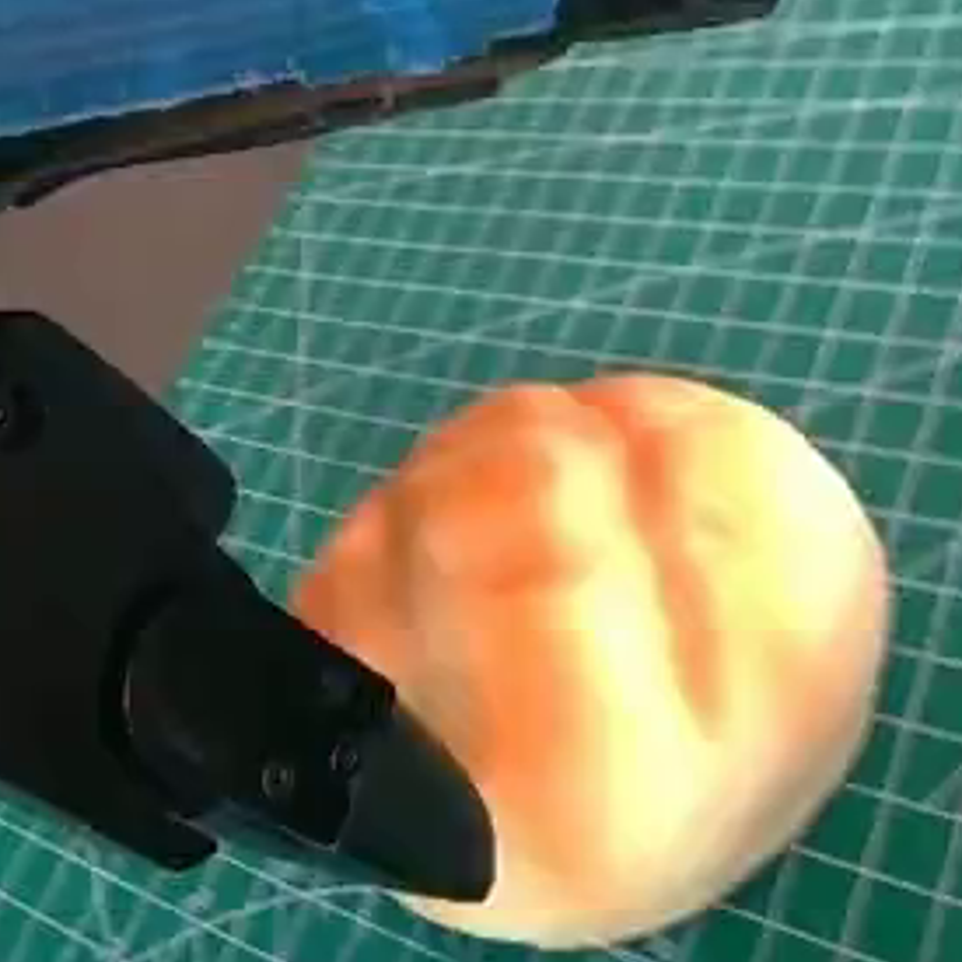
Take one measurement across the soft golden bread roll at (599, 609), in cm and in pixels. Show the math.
Real size ≈ 6.8 cm
Endpoints: (509, 390), (718, 898)
Size in the image = sqrt((718 - 509)^2 + (898 - 390)^2) = 549 px
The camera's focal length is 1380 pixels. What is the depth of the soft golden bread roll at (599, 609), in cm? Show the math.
Distance = focal length * real size / size in the image = 1380 * 6.8 / 549 = 17.1 cm
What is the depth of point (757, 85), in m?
0.261
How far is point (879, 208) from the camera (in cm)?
23.1
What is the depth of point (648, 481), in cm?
16.6
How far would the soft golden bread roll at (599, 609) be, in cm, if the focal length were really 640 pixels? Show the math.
Distance = focal length * real size / size in the image = 640 * 6.8 / 549 = 7.9 cm
